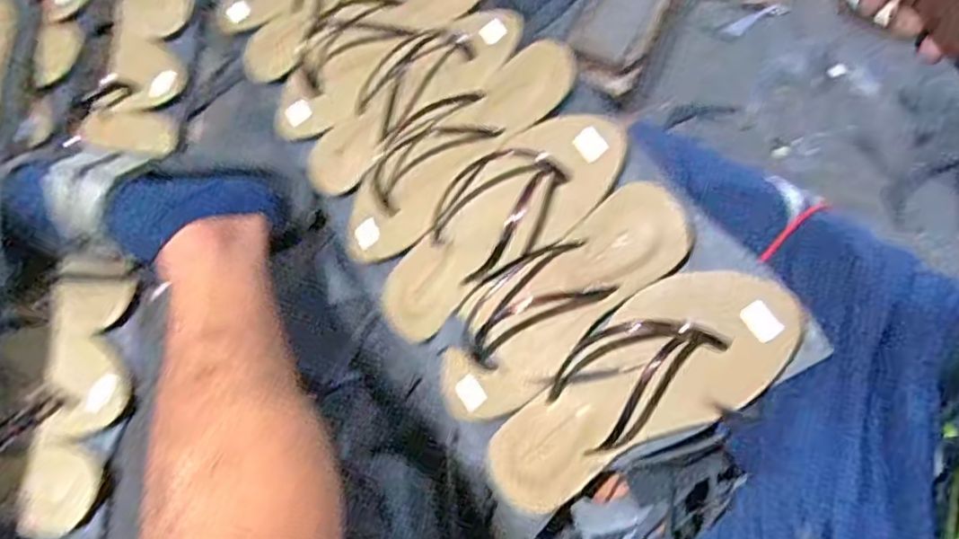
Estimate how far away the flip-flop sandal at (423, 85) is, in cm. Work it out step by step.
Edge pixels: (307, 175), (519, 16)
True size ≈ 24.7 cm
Apparent size = √((519 - 307)² + (175 - 16)²) = 265 px
Focal length ≈ 630 px
Depth = focal length × true size / apparent size = 630 × 24.7 / 265 = 58.7 cm
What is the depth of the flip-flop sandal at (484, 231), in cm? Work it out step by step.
Edge pixels: (382, 310), (624, 126)
True size ≈ 24.3 cm
Apparent size = √((624 - 382)² + (310 - 126)²) = 304 px
Depth = focal length × true size / apparent size = 630 × 24.3 / 304 = 50.4 cm
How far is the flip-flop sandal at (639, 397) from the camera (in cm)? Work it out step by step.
Edge pixels: (488, 471), (800, 303)
True size ≈ 25.3 cm
Apparent size = √((800 - 488)² + (471 - 303)²) = 354 px
Depth = focal length × true size / apparent size = 630 × 25.3 / 354 = 45.0 cm
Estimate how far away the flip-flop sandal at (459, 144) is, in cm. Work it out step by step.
Edge pixels: (349, 253), (563, 45)
True size ≈ 25.6 cm
Apparent size = √((563 - 349)² + (253 - 45)²) = 298 px
Depth = focal length × true size / apparent size = 630 × 25.6 / 298 = 54.1 cm
